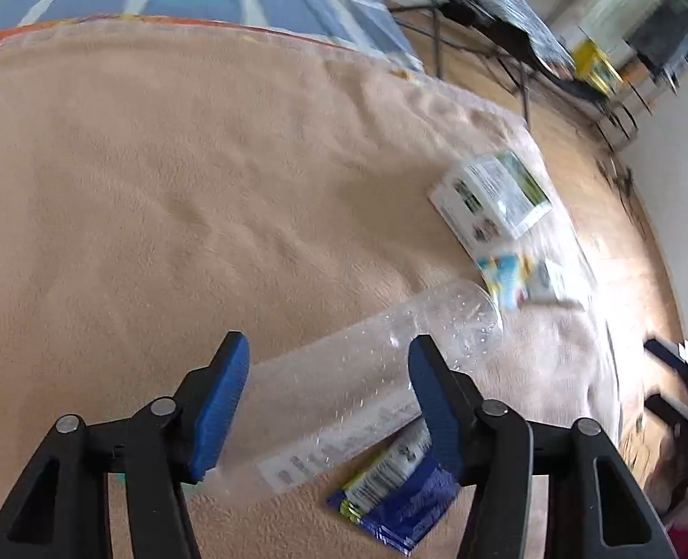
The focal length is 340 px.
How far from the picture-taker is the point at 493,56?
1.459 meters

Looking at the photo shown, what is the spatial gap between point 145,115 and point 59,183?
0.069 m

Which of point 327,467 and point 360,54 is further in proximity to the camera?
point 360,54

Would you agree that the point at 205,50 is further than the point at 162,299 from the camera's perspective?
Yes

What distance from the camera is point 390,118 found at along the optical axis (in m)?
0.265

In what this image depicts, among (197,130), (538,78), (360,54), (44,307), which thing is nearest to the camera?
(44,307)

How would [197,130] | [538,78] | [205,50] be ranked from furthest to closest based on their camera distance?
[538,78] > [205,50] > [197,130]

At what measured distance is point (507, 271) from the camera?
0.779 feet

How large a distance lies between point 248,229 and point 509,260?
0.190m

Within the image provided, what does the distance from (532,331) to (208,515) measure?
26.7cm

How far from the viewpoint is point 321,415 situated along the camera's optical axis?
153mm

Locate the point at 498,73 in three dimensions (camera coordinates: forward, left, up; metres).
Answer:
(1.387, -0.812, 1.032)

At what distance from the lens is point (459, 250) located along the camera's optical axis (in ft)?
0.801

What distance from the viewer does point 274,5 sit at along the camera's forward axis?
33.7 cm

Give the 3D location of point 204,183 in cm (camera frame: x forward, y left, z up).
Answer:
(17.4, 7.8, 5.3)

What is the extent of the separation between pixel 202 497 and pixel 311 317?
0.107 meters

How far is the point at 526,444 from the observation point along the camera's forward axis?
0.063m

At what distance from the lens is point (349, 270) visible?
0.196m

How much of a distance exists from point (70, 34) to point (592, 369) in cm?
59.4

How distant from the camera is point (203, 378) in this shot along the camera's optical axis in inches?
3.47

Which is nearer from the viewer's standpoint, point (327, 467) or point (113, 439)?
point (113, 439)

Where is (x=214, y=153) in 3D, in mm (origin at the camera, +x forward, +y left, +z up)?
(182, 76, 74)

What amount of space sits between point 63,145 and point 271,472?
0.698 ft
